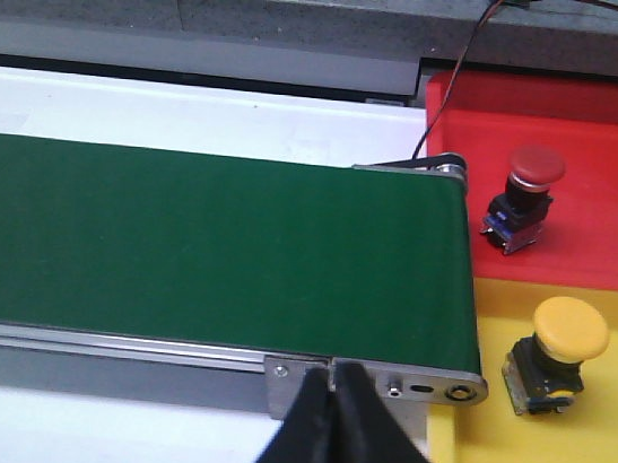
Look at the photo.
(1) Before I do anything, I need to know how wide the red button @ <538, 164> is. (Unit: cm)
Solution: 3.5 cm.
